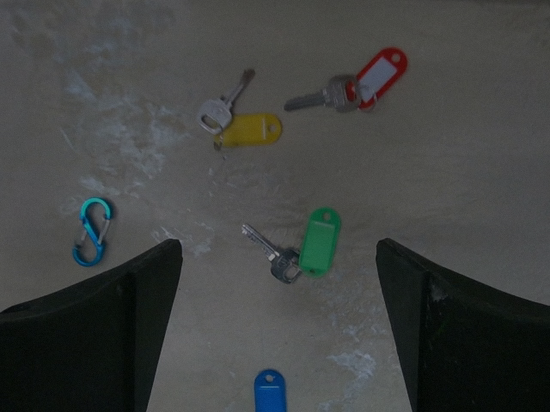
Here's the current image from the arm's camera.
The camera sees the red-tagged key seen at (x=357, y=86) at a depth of 228 millimetres.
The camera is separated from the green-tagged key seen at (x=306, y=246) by 233 millimetres.
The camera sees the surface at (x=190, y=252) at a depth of 244 millimetres.
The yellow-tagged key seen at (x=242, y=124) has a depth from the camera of 236 millimetres.
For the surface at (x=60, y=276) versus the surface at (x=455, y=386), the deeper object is the surface at (x=60, y=276).
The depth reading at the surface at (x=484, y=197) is 225 millimetres.
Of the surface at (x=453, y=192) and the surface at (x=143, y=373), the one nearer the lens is the surface at (x=143, y=373).
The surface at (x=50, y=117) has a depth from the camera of 252 millimetres.
